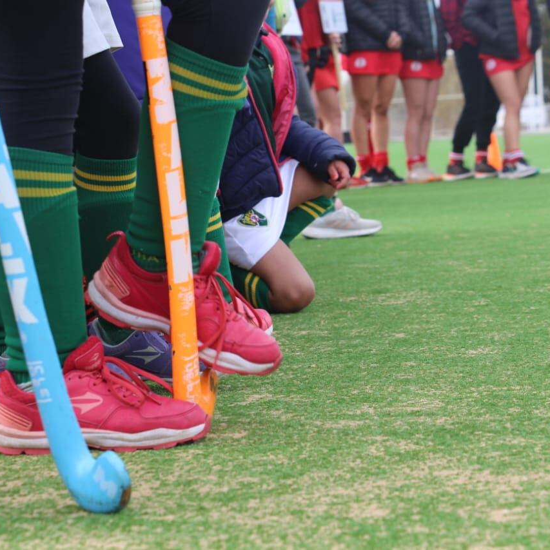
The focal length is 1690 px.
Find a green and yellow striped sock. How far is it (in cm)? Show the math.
Location: (46, 247)
Edges: (28, 376), (36, 150)
Size in pixels = √((36 − 28)² + (376 − 150)²) = 226 px
Actual size ≈ 25.9 cm
Distance = focal length × actual size / size in pixels = 1690 × 25.9 / 226 = 193.7 cm
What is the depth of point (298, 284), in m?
3.08
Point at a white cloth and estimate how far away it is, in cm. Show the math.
Location: (260, 224)
Edges: (233, 264), (299, 162)
Size in pixels = √((299 − 233)² + (264 − 162)²) = 121 px
Actual size ≈ 22.9 cm
Distance = focal length × actual size / size in pixels = 1690 × 22.9 / 121 = 319.8 cm
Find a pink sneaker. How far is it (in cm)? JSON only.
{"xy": [98, 409], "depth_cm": 193.6}
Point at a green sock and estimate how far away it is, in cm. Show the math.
Location: (198, 146)
Edges: (149, 270), (214, 60)
Size in pixels = √((214 − 149)² + (270 − 60)²) = 220 px
Actual size ≈ 26.0 cm
Distance = focal length × actual size / size in pixels = 1690 × 26.0 / 220 = 199.7 cm
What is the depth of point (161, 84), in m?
1.94
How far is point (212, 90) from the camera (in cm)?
197.5
